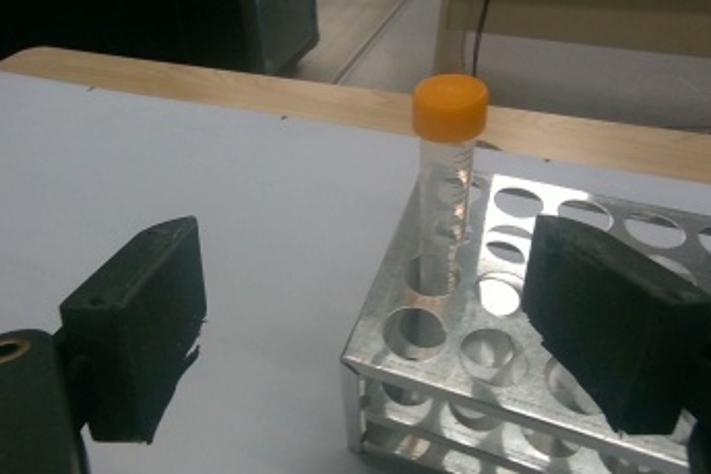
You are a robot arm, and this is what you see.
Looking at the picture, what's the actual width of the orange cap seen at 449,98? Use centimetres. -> 2.0 centimetres
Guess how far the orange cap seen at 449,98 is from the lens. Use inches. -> 4.9 inches
